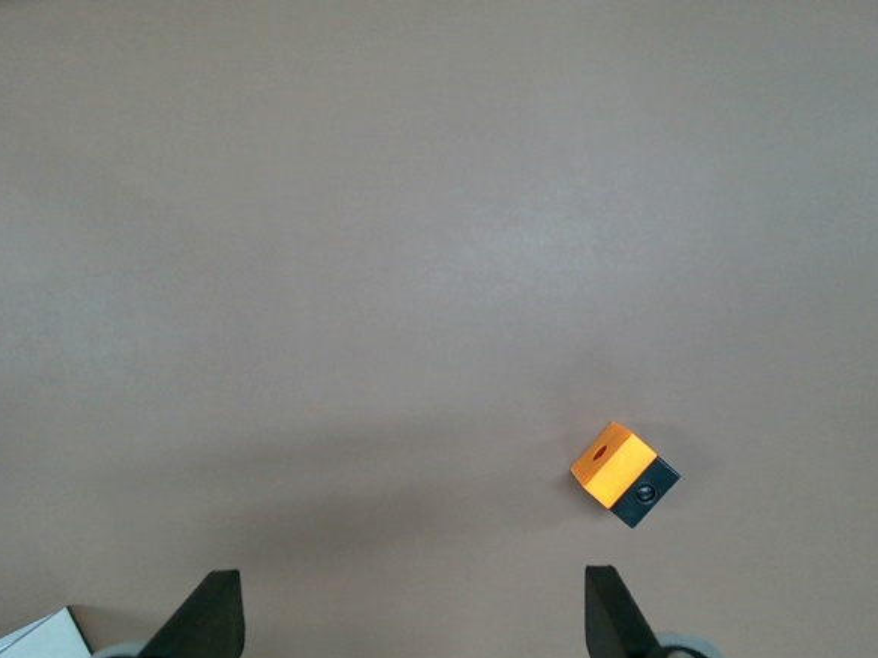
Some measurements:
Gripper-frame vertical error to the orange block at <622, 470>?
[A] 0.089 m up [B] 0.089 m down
B
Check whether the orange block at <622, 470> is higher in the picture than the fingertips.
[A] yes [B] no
A
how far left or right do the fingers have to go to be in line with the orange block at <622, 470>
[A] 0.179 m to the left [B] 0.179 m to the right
B
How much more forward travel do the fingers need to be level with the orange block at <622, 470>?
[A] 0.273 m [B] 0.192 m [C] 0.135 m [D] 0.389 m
D
